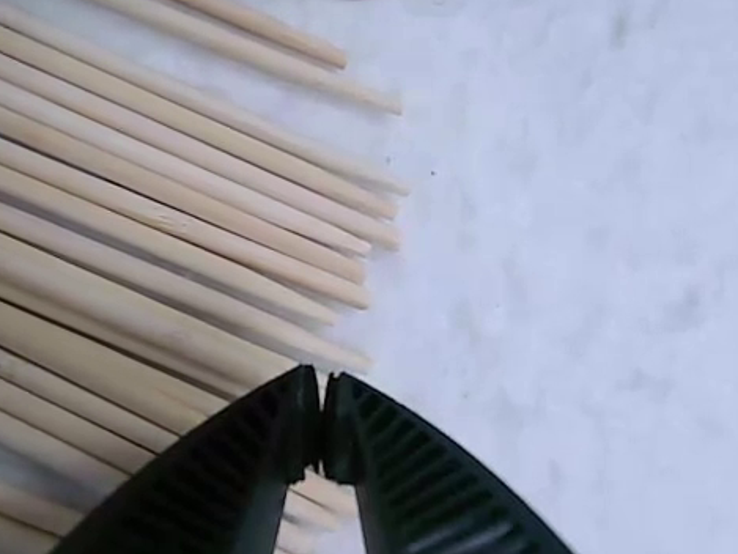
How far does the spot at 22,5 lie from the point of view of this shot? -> 19.3 cm.
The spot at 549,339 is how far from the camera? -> 20.7 cm.
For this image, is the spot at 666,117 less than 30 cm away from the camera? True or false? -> True.
